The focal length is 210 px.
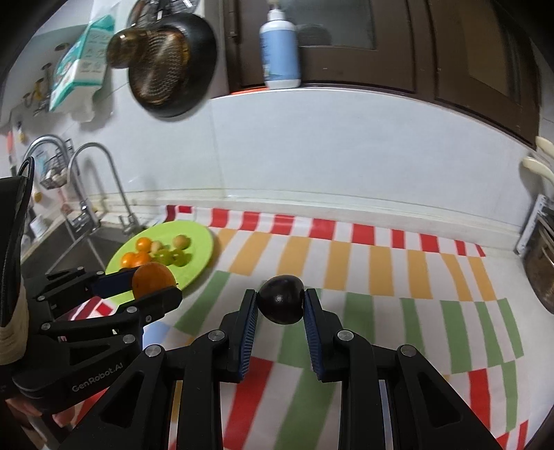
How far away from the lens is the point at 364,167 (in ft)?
1.068

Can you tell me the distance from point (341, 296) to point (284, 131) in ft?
0.887

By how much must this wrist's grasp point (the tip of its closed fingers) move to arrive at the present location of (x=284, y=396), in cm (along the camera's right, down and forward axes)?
(0.3, 11.9, 3.9)

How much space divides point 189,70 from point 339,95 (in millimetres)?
245

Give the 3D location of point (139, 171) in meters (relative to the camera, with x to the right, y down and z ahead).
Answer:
(-0.365, -0.173, 0.446)

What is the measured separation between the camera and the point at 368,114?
0.269 meters

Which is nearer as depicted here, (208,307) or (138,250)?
(208,307)

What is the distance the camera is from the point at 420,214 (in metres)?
0.336

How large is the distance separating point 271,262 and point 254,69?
365mm

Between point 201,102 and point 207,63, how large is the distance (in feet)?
0.264

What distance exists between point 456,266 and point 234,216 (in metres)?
0.436

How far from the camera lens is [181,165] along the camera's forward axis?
0.408 m

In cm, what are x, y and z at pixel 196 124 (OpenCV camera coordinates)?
(-16.0, -21.8, 34.4)

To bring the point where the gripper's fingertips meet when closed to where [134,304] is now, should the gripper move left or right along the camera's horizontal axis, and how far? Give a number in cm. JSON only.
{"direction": "left", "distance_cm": 9.7}

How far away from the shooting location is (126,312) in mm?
101

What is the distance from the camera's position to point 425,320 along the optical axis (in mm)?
217

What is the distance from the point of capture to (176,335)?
0.741 feet

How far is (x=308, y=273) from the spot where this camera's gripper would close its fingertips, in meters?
0.180

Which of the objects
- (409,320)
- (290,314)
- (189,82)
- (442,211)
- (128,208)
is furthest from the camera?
(128,208)

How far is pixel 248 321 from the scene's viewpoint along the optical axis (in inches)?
3.50

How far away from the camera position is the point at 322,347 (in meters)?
0.070

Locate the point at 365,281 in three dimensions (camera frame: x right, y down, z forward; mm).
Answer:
(122, 61, 284)

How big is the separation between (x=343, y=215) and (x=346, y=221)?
0.045 ft

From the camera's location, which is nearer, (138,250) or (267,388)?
(267,388)

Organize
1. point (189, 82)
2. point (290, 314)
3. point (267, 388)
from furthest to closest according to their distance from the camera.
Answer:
point (189, 82)
point (267, 388)
point (290, 314)

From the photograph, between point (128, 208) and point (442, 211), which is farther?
point (128, 208)

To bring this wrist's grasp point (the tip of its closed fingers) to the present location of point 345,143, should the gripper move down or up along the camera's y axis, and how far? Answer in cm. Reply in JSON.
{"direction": "up", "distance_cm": 19.0}
